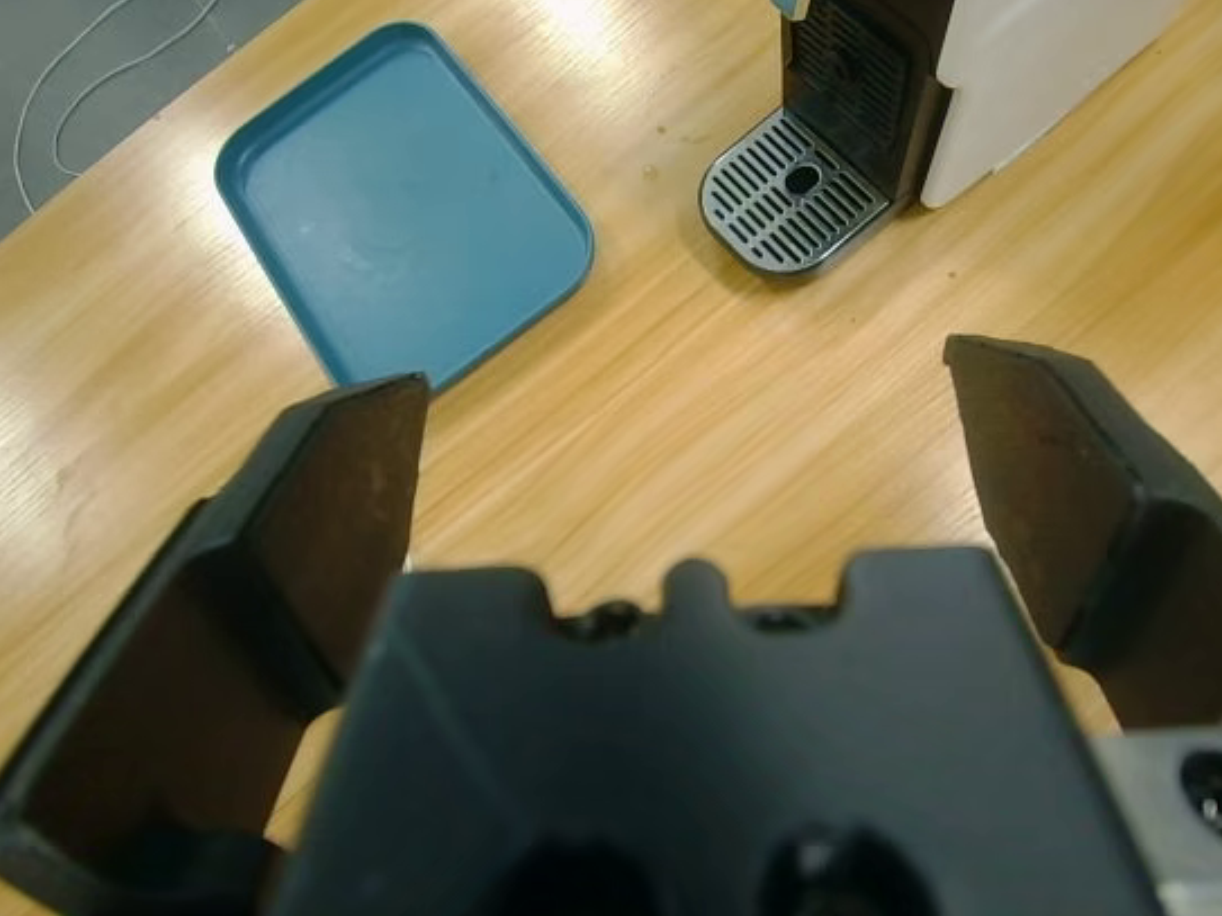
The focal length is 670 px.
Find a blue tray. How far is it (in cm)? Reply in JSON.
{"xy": [412, 232], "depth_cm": 40.1}
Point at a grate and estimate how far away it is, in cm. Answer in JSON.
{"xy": [782, 199], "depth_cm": 34.8}
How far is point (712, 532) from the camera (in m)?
0.34
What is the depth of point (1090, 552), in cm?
8.2
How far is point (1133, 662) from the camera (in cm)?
8.2
